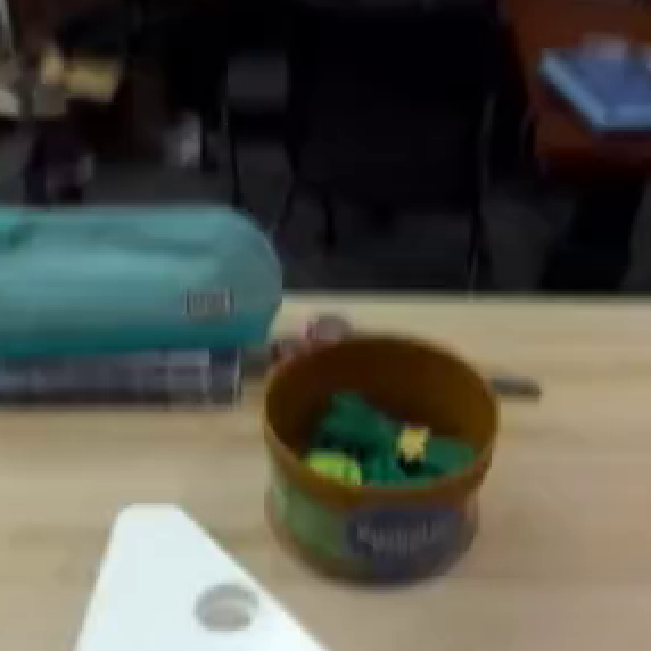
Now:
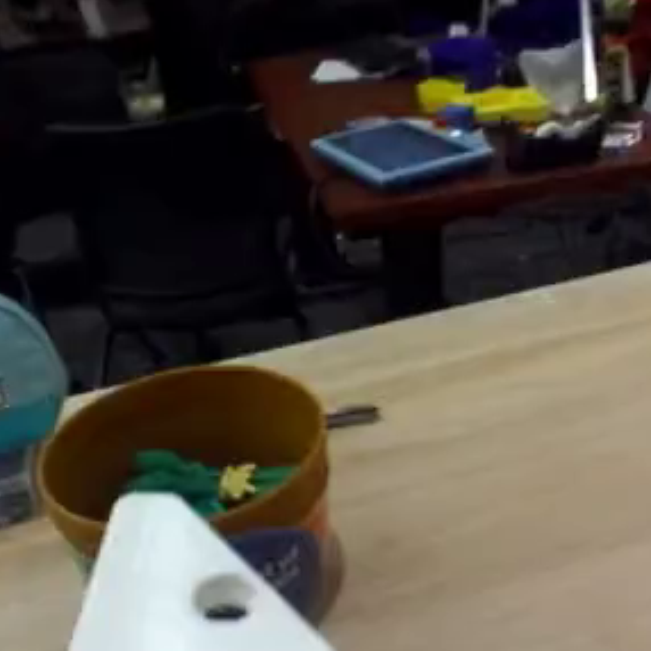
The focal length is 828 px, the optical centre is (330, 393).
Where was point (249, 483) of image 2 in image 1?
[421, 446]
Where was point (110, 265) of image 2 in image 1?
[312, 129]
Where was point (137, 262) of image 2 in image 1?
[338, 133]
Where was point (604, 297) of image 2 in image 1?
out of view
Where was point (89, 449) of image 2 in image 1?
[295, 385]
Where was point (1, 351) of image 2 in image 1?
[237, 268]
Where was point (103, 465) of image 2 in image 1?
[304, 398]
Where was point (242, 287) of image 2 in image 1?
[431, 181]
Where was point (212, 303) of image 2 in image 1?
[398, 190]
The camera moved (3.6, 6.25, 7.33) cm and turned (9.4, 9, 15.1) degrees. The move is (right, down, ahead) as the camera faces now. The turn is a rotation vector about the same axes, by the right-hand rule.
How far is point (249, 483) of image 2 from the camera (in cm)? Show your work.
In image 1: (421, 446)
Lens distortion: small
Without the rotation = (421, 446) rotated by (-9.4, -9, -15.1) degrees = (321, 574)
Disparity in y = 574 − 483 = 91 px
Pixels from centre = 574 − 393 = 181 px
Depth = (focal length × move down − pixels from centre × move ahead) ÷ disparity = (828 × 6.25 − 181 × 7.33) ÷ 91 = (5175 − 1326.73) ÷ 91 = 3848.27 ÷ 91 = 42.3 cm
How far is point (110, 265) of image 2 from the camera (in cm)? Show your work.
In image 1: (312, 129)
Lens distortion: small
Without the rotation = (312, 129) rotated by (-9.4, -9, -15.1) degrees = (135, 298)
Disparity in y = 298 − 265 = 33 px
Pixels from centre = 298 − 393 = -95 px
Depth = (focal length × move down − pixels from centre × move ahead) ÷ disparity = (828 × 6.25 − (-95) × 7.33) ÷ 33 = (5175 − (-696.35)) ÷ 33 = 5871.35 ÷ 33 = 177.9 cm
